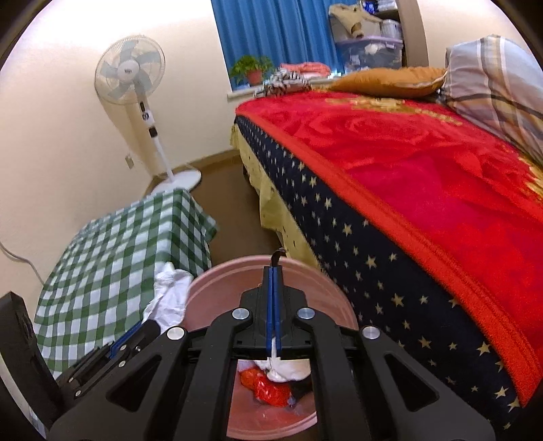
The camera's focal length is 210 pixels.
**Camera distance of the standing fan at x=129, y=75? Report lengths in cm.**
71.2cm

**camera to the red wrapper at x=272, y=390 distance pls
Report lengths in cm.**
30.5cm

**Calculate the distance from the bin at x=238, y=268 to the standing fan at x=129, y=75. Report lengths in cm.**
119.6cm

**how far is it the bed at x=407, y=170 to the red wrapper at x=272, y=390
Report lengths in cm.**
42.0cm

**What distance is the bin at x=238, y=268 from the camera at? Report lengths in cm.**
31.0cm

